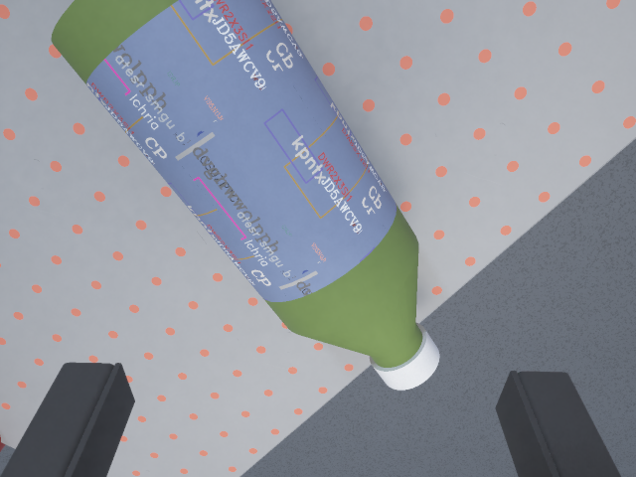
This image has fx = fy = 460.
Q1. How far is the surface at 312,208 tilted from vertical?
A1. 70°

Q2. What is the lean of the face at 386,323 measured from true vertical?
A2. 56°

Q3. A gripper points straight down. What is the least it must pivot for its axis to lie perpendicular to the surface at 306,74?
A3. 75°

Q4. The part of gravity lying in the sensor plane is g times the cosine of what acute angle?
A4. 64°

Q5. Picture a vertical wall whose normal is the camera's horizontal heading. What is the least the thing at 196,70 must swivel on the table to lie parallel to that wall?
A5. 57°

